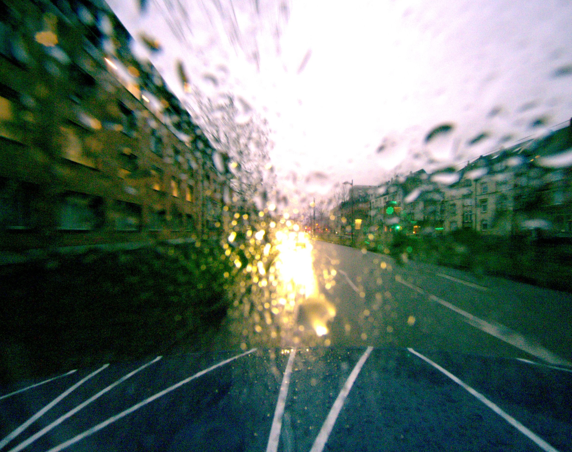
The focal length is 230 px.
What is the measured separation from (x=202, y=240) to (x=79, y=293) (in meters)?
26.4

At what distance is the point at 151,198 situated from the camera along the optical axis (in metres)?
19.1

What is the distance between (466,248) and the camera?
1452 centimetres

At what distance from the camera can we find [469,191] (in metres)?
45.3

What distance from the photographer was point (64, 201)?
38.3 feet

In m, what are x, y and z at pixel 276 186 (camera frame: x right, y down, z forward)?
(-0.53, -2.55, 14.83)

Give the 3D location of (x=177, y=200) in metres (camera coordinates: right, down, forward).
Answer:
(-11.05, -2.59, 23.85)

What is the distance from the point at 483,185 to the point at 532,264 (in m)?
47.1

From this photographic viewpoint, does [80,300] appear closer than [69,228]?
Yes

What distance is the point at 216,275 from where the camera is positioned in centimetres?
787

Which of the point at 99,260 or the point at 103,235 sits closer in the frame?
the point at 99,260

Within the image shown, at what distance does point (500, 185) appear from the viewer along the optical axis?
39119mm

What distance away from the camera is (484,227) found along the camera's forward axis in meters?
41.9

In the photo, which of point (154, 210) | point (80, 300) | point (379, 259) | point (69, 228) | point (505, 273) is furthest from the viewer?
point (154, 210)

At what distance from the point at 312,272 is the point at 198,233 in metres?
24.2

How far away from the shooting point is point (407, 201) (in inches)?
2706

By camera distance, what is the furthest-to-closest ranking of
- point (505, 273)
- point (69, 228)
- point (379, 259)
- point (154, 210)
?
1. point (154, 210)
2. point (69, 228)
3. point (379, 259)
4. point (505, 273)

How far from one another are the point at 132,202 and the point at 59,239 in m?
5.89

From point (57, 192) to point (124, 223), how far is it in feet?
17.5

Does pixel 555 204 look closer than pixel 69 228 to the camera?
No

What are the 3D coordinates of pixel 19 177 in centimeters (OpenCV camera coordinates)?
(-1067, -192, 964)

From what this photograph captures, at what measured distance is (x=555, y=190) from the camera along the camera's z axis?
30978mm

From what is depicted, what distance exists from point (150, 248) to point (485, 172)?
55.2m
